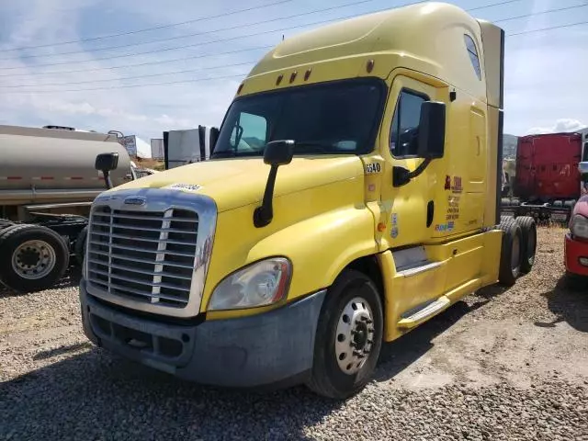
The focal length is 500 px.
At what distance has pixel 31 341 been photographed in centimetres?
532

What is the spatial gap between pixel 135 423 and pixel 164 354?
556 millimetres

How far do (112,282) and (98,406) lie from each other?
0.93m

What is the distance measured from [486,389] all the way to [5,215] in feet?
28.3

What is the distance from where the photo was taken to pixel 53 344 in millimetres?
5152

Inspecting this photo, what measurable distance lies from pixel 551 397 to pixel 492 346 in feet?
4.01

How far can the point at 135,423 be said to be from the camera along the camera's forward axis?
3477 millimetres

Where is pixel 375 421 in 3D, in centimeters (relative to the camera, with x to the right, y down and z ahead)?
(58, 143, 353)

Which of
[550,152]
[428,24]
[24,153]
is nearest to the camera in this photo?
[428,24]

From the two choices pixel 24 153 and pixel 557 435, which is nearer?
pixel 557 435

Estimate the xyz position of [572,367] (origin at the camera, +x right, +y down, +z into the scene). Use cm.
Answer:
(250, 132, 445)

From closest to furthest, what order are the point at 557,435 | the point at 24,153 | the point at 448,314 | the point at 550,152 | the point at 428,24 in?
the point at 557,435 < the point at 428,24 < the point at 448,314 < the point at 24,153 < the point at 550,152

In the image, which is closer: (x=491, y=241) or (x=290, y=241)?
(x=290, y=241)

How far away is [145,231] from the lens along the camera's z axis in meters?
3.46

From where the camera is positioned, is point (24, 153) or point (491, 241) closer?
point (491, 241)

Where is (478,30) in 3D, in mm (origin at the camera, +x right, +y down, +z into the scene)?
(2375, -2446, 6406)

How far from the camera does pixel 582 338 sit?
5211mm

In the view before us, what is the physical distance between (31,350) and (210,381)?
276 centimetres

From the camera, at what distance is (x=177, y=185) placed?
360 centimetres

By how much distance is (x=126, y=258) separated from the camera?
3.60m

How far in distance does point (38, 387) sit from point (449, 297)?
13.1 ft

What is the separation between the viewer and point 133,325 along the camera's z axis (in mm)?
3477

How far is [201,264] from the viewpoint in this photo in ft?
10.5
